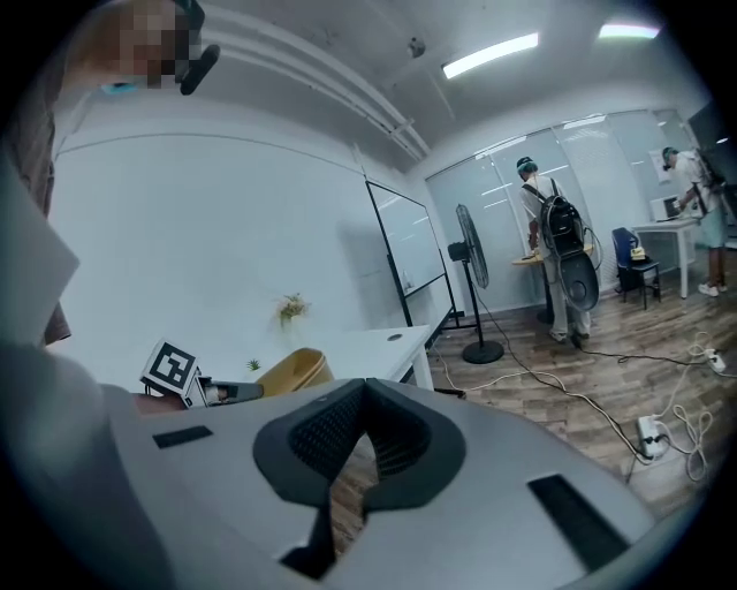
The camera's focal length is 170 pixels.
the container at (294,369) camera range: 12.8 inches
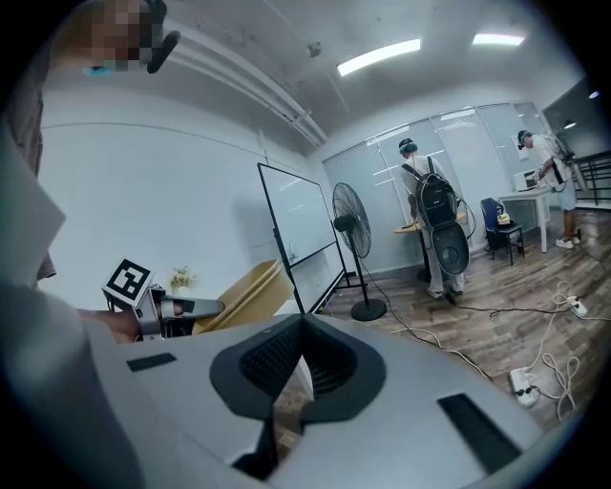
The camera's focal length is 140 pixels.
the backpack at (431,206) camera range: 40.2 inches
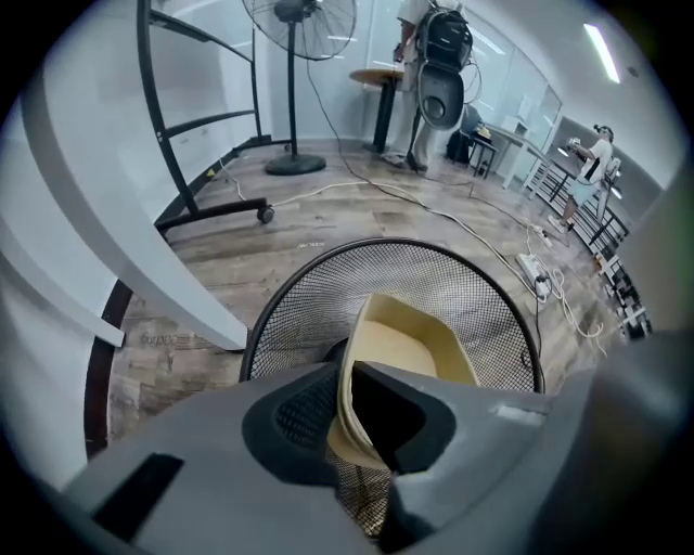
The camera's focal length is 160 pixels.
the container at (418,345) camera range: 7.0 inches
